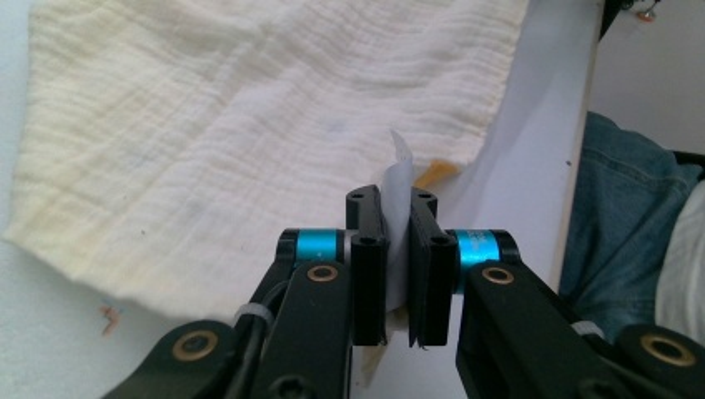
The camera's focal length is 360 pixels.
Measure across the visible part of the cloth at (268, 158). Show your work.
Real size ≈ 21.6 cm
Edges: (19, 158), (473, 158)
Size in the image = 473 - 19 = 454 px
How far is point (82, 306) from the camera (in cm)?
13.2
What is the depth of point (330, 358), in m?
0.05
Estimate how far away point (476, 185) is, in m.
0.18
